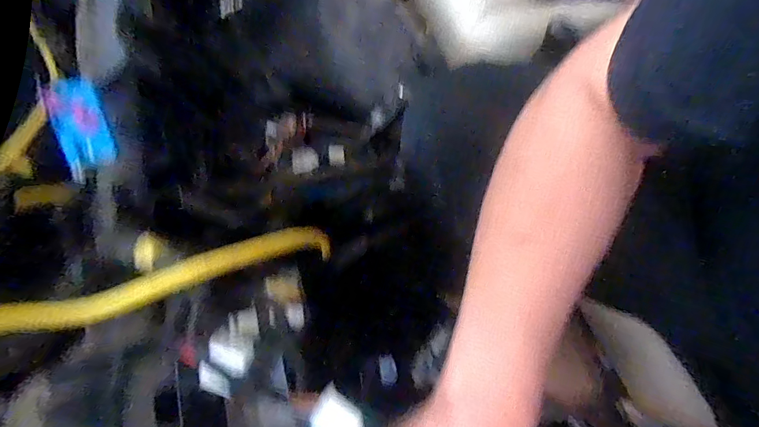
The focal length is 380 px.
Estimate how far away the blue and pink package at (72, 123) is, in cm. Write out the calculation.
Edges: (60, 79), (97, 167)
Actual size ≈ 5.7 cm
Apparent size = √((97 - 60)² + (167 - 79)²) = 95 px
Depth = focal length × actual size / apparent size = 380 × 5.7 / 95 = 22.8 cm
